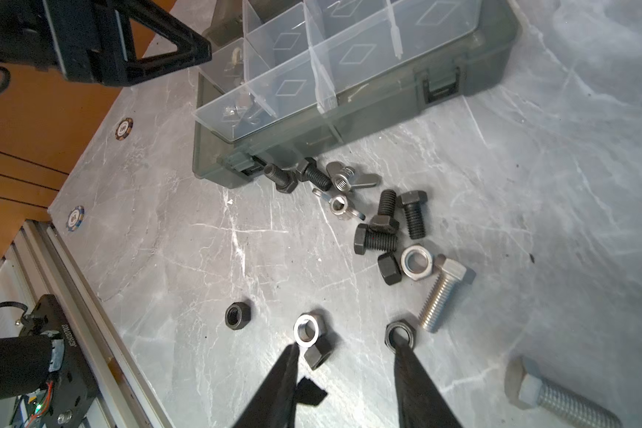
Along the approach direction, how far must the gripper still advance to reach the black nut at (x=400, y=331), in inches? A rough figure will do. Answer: 3 in
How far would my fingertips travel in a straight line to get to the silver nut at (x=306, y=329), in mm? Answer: 131 mm
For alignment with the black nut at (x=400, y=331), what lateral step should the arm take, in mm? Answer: 42 mm right
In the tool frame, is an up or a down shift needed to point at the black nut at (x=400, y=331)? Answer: down
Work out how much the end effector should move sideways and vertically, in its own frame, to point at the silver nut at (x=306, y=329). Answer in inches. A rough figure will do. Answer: 1 in left and 4 in down
